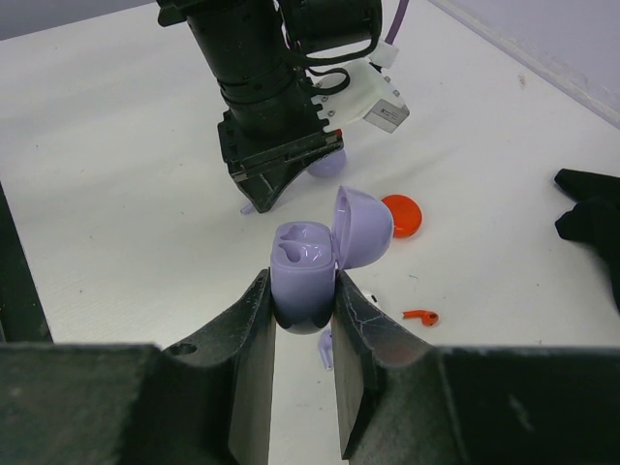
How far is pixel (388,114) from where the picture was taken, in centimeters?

31.0cm.

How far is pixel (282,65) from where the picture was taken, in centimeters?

25.9cm.

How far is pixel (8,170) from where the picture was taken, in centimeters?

41.4cm.

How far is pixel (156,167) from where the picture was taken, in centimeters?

42.6cm.

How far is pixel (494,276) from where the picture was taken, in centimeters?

37.8cm.

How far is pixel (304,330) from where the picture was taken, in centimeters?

11.9cm.

